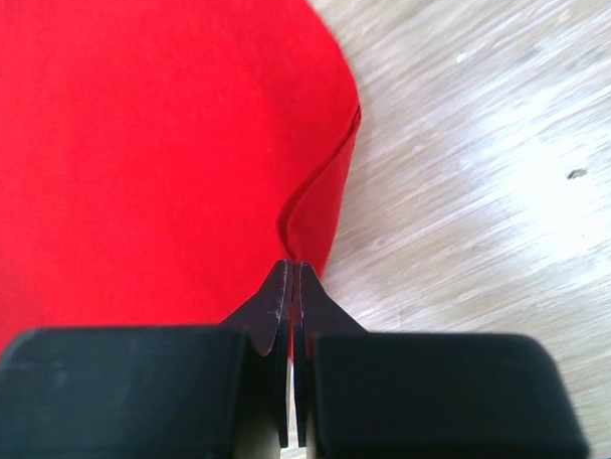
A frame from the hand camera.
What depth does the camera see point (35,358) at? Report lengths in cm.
Around 3.3 cm.

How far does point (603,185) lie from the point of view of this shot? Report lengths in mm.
Around 202 mm.

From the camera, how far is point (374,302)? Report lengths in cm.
Around 24.5 cm.

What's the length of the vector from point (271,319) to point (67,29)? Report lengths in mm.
Around 279 mm.

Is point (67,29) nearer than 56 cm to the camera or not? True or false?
True.

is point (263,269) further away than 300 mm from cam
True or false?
False.

